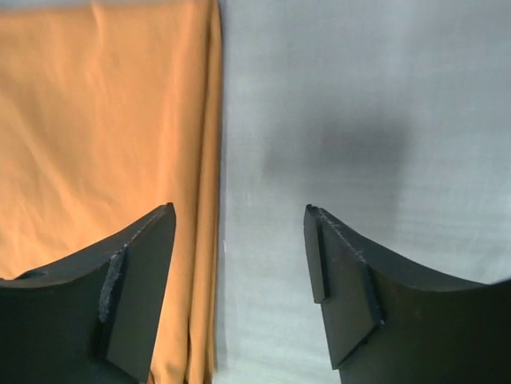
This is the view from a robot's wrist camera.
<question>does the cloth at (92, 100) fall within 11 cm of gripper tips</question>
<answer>no</answer>
